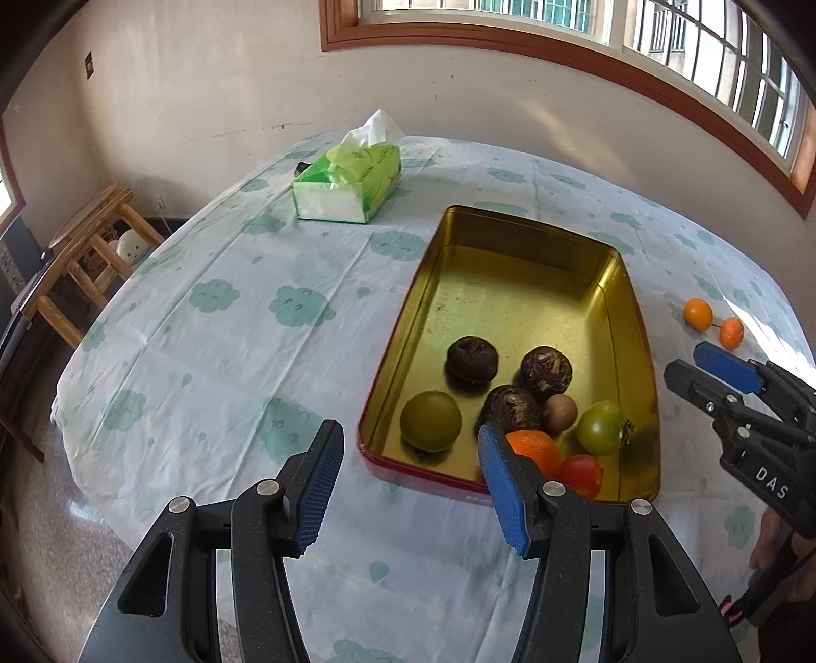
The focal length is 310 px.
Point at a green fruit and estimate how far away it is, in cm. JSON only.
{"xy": [432, 417], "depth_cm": 17.1}
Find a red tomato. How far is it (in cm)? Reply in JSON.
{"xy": [582, 473], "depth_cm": 15.2}
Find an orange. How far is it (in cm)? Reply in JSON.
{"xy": [536, 445], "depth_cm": 15.1}
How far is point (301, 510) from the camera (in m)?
0.07
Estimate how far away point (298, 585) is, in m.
0.14
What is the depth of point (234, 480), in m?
0.17
